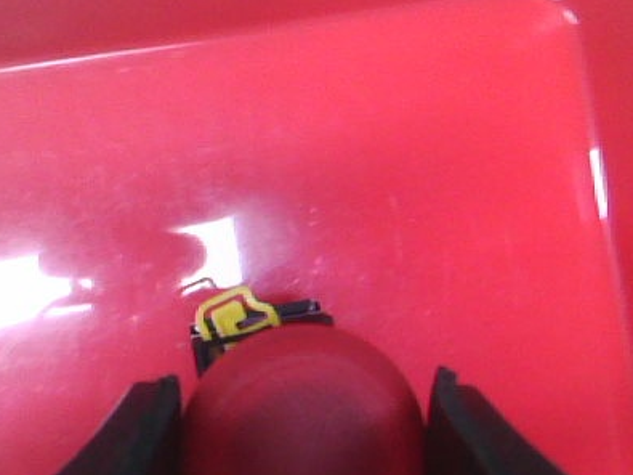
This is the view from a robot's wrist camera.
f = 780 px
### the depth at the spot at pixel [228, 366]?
11.8 cm

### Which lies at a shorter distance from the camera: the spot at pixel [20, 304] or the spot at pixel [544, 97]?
The spot at pixel [20, 304]

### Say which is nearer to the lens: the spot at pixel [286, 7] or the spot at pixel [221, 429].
The spot at pixel [221, 429]

